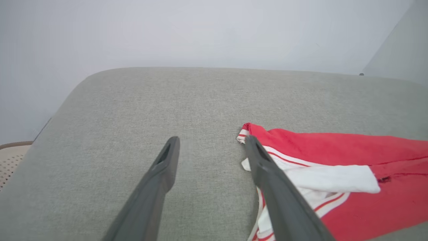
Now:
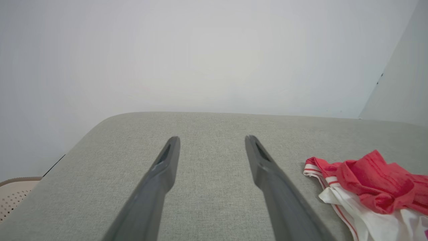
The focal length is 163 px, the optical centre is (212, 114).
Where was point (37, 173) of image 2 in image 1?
[29, 136]
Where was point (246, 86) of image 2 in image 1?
[244, 35]
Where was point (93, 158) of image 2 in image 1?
[78, 126]
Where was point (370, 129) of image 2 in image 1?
[373, 89]
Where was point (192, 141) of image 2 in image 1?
[184, 104]
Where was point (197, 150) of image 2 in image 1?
[190, 114]
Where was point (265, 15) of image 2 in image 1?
out of view
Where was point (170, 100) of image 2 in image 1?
[158, 53]
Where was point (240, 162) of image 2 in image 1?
[235, 127]
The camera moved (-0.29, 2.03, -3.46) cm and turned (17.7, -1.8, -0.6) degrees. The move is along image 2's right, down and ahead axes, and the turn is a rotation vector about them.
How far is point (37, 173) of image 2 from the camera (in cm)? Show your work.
Match in image 1: (29, 136)
Lens distortion: too large to triangulate
Estimated depth ≈ 67.4 cm
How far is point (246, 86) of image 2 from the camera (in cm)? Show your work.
Match in image 1: (244, 35)
Lens distortion: small
Corrected for the turn = (244, 35) rotated by (-17.7, 1.8, 0.6) degrees = (247, 91)
Parallax in y = 91 - 86 = 5 px, too small to triangulate
Estimated depth ≈ 61.5 cm
